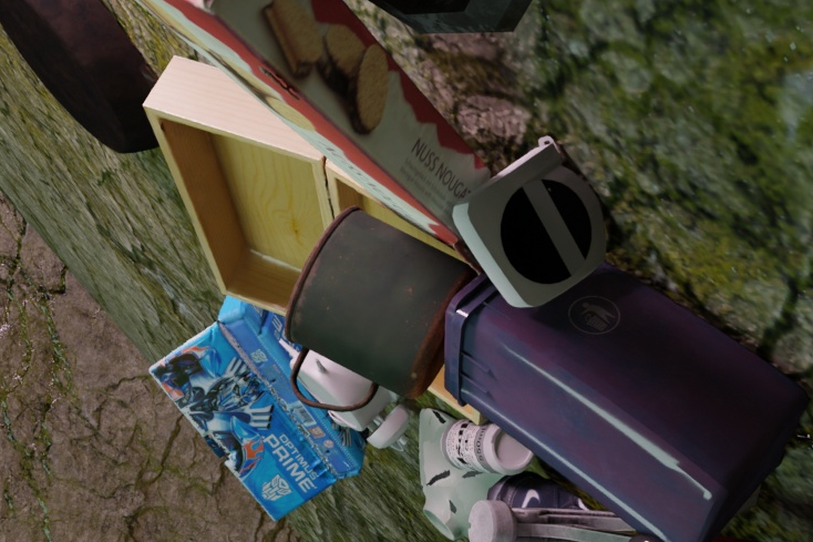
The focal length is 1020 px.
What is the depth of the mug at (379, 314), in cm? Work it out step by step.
Edge pixels: (294, 286), (443, 362)
True size ≈ 9.2 cm
Size in the image = √((443 − 294)² + (362 − 286)²) = 167 px
Distance from the camera = focal length × true size ÷ size in the image = 1020 × 9.2 ÷ 167 = 56.2 cm
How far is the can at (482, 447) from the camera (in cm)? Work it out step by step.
Edge pixels: (441, 442), (534, 455)
True size ≈ 7.4 cm
Size in the image = √((534 − 441)² + (455 − 442)²) = 94 px
Distance from the camera = focal length × true size ÷ size in the image = 1020 × 7.4 ÷ 94 = 80.3 cm
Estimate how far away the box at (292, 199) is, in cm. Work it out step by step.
Edge pixels: (192, 60), (440, 250)
True size ≈ 21.8 cm
Size in the image = √((440 − 192)² + (250 − 60)²) = 312 px
Distance from the camera = focal length × true size ÷ size in the image = 1020 × 21.8 ÷ 312 = 71.3 cm
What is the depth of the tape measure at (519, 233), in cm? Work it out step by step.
Edge pixels: (494, 175), (578, 284)
True size ≈ 6.4 cm
Size in the image = √((578 − 494)² + (284 − 175)²) = 138 px
Distance from the camera = focal length × true size ÷ size in the image = 1020 × 6.4 ÷ 138 = 47.3 cm
